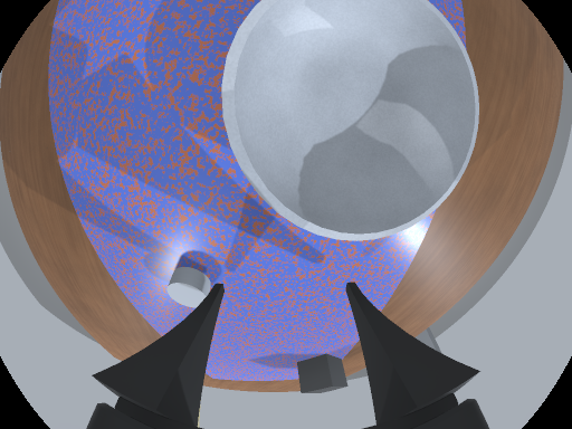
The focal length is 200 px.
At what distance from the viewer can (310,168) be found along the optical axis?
70mm

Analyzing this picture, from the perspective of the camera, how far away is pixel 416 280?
0.136 m

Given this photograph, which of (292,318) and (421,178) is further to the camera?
(292,318)

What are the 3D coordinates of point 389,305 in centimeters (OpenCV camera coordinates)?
(9.4, 8.3, 15.1)

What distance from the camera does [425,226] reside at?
103 mm

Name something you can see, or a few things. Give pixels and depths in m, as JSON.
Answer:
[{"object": "cap", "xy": [189, 286], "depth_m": 0.094}, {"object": "block", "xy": [321, 374], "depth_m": 0.185}, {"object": "bowl", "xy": [350, 112], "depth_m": 0.064}]

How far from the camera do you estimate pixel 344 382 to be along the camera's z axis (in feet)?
0.628

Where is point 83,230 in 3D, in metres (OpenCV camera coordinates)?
(-0.137, 0.011, 0.083)

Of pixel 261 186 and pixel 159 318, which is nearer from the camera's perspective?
pixel 261 186

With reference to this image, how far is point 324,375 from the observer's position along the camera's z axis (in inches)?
7.14

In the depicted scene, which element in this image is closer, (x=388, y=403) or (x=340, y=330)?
(x=388, y=403)

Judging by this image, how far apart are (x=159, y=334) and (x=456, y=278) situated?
33.1 cm

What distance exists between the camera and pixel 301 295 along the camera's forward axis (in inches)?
4.89

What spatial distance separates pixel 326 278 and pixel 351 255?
0.022 metres

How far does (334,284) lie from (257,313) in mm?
61

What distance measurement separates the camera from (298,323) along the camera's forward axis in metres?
0.147

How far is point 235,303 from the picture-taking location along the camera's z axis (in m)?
0.124

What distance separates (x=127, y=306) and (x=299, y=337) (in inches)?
6.61
